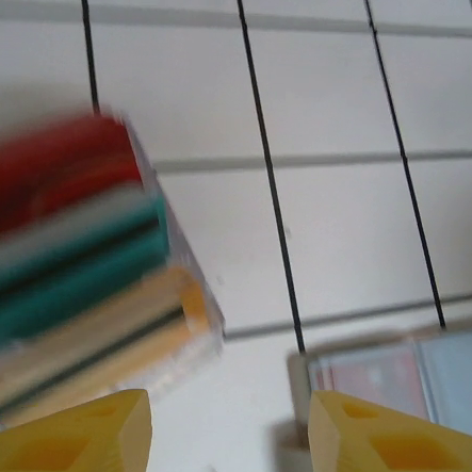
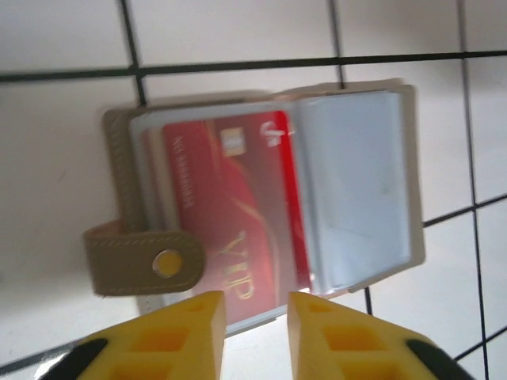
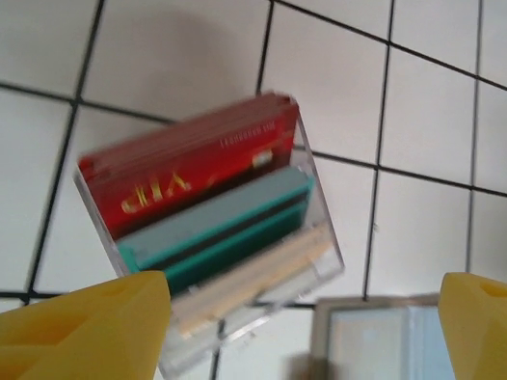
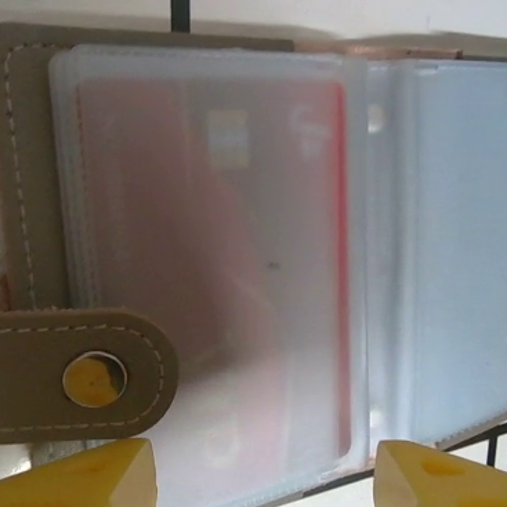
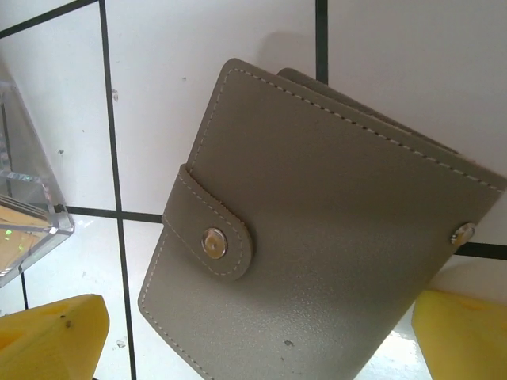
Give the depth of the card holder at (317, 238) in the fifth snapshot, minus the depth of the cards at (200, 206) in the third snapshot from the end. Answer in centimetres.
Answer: -7.8 cm
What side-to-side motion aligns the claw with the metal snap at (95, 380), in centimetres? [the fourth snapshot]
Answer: left by 2.5 cm
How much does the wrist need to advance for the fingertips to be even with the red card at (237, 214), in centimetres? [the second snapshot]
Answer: approx. 4.4 cm
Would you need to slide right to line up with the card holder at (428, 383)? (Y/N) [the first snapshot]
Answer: Y
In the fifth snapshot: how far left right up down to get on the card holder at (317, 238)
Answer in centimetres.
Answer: right by 1.6 cm, up by 2.3 cm
